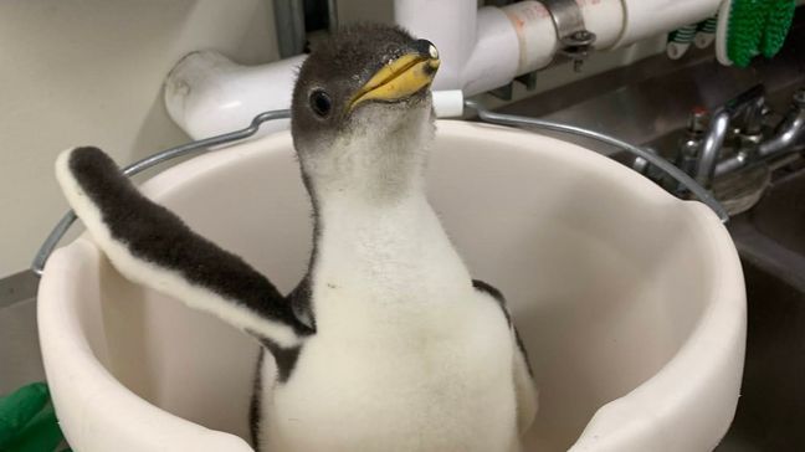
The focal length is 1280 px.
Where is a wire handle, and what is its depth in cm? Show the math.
Location: (280, 116)
Opposite edges: (56, 225), (707, 190)
Apparent size = √((707 − 56)² + (225 − 190)²) = 652 px
Real size ≈ 29.0 cm
Depth = focal length × real size ÷ apparent size = 1280 × 29.0 ÷ 652 = 56.9 cm
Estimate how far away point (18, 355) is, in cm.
67.9
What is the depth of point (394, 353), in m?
0.492
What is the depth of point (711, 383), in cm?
45.6
